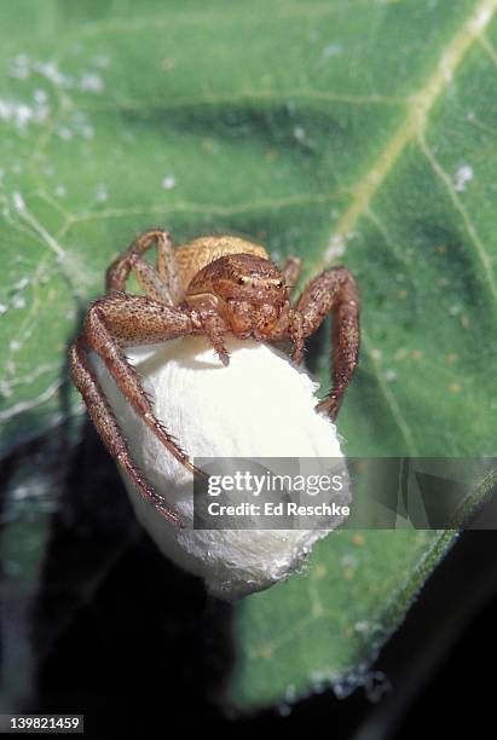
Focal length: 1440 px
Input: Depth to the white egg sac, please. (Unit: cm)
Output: 5.4 centimeters
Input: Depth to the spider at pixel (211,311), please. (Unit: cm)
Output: 5.8 centimeters
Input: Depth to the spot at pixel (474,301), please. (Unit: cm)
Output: 6.3 centimeters
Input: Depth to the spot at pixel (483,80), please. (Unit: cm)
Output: 6.4 centimeters
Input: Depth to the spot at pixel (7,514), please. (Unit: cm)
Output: 6.9 centimeters
